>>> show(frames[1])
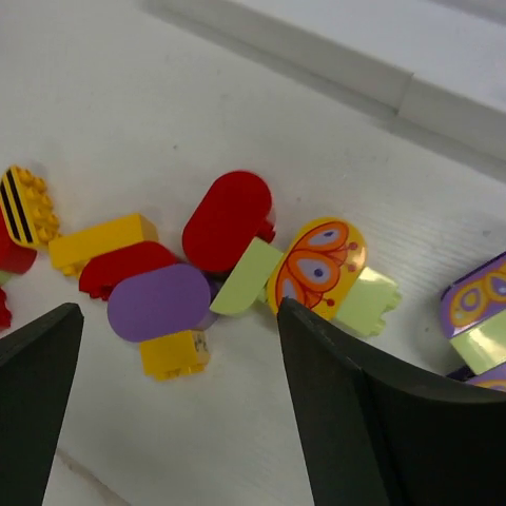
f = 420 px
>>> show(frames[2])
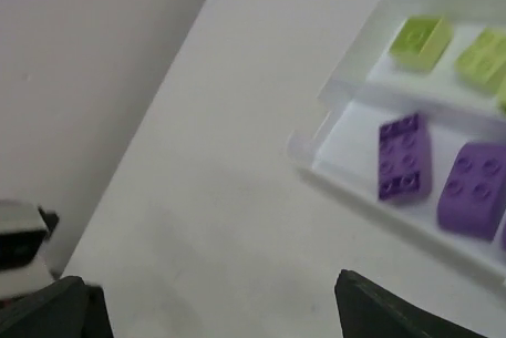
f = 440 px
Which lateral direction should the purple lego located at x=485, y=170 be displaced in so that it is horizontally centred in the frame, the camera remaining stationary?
left

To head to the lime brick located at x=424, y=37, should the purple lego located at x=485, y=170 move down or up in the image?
up

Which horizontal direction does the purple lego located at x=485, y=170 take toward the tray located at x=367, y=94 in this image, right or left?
left

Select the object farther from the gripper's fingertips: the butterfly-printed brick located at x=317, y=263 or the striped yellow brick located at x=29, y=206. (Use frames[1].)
striped yellow brick

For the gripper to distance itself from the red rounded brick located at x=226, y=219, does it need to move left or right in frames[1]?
left

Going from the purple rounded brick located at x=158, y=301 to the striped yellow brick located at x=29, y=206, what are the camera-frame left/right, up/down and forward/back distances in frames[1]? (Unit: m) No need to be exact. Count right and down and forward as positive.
-0.09, -0.06, +0.04

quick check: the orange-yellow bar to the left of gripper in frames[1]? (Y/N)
Y.

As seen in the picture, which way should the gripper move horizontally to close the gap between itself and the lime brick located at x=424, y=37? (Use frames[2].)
right

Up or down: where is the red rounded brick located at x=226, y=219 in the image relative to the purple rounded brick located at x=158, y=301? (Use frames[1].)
up

